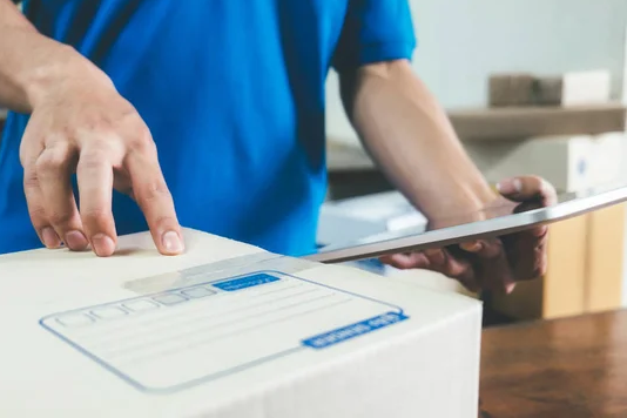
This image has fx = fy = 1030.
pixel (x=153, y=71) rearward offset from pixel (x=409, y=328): 27.1 cm
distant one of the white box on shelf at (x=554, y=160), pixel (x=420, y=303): the white box on shelf at (x=554, y=160)
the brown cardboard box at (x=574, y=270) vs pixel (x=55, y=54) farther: the brown cardboard box at (x=574, y=270)
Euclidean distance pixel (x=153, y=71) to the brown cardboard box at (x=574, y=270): 105.1 cm
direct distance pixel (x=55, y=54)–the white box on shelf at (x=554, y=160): 109.0 cm
